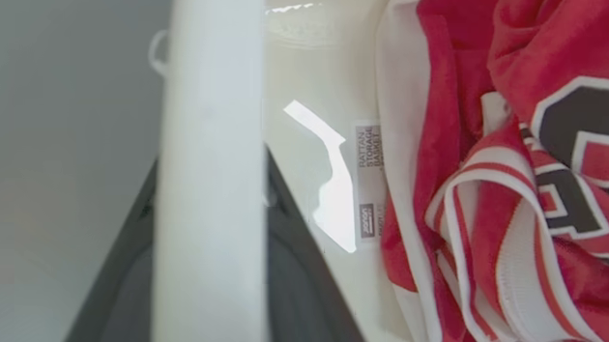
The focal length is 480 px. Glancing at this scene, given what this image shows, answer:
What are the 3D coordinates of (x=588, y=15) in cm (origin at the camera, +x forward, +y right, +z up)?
(14.2, 7.6, 4.3)

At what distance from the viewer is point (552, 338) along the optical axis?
0.596 ft

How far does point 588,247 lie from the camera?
158mm

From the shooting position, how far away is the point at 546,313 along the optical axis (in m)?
0.17

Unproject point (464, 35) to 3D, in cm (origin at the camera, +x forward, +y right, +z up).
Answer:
(20.3, 6.3, 5.5)

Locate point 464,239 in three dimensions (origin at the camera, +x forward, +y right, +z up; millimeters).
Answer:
(181, 53, -23)

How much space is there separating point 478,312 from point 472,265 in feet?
0.06

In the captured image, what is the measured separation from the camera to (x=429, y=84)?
0.20 meters

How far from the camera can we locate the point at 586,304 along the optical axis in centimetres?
18.2

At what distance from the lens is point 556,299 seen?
16.9cm

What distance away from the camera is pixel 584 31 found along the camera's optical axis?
0.14m

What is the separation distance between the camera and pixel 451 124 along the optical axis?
0.652 feet

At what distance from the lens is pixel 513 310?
17.5 cm
